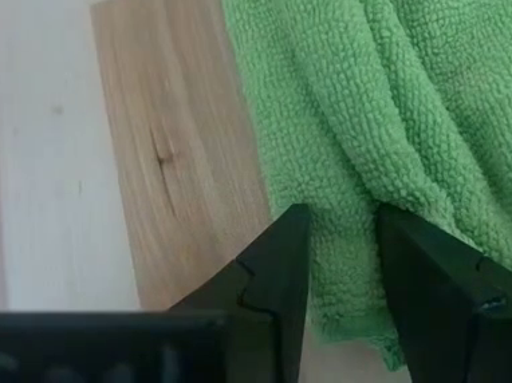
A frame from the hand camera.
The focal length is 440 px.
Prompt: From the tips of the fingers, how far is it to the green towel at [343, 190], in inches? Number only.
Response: 0.3

